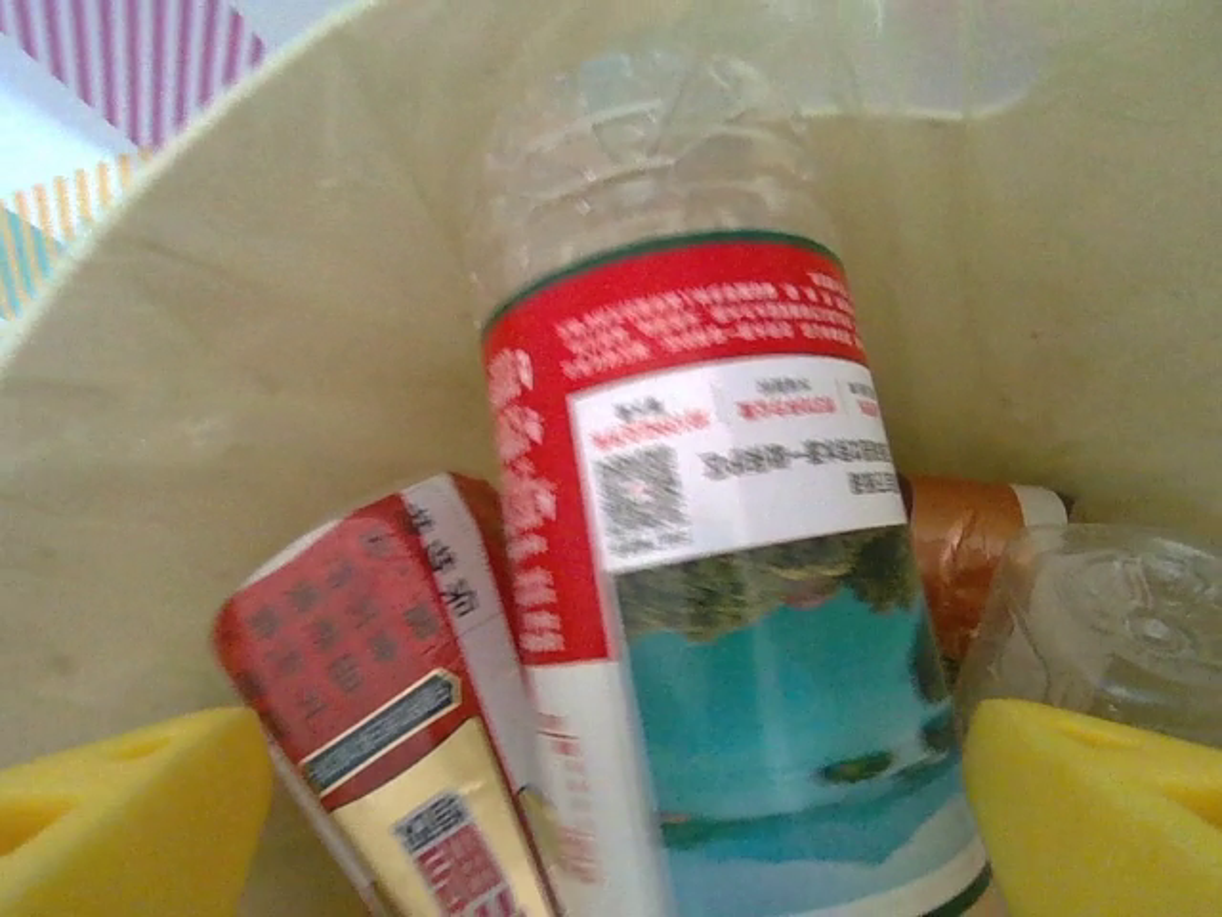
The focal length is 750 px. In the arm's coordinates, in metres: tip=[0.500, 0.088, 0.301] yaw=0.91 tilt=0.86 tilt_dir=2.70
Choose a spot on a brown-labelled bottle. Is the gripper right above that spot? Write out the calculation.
Brown-labelled bottle: pixel (965, 545)
Spot straight below the gripper: (616, 744)
Error right in the image ~ 0.075 m
Error up in the image ~ 0.057 m
Image right, in the arm's axes = (cos(yaw), sin(yaw)) = (cos(0.91), sin(0.91)) = (0.614, 0.790)
Image up, in the arm's axes = (-sin(yaw), cos(yaw)) = (-0.790, 0.614)
Move = error right * image right + error up * image up = 0.075 * (0.614, 0.790) + 0.057 * (-0.790, 0.614) = (0.001, 0.094) m
Target = tip + move = (0.500, 0.088) + (0.001, 0.094) = (0.501, 0.182) m
Distance to move = sqrt(0.001**2 + 0.094**2) = 0.094 m
Lined up (within 0.02 m)? 0.094 >= 0.02, so no
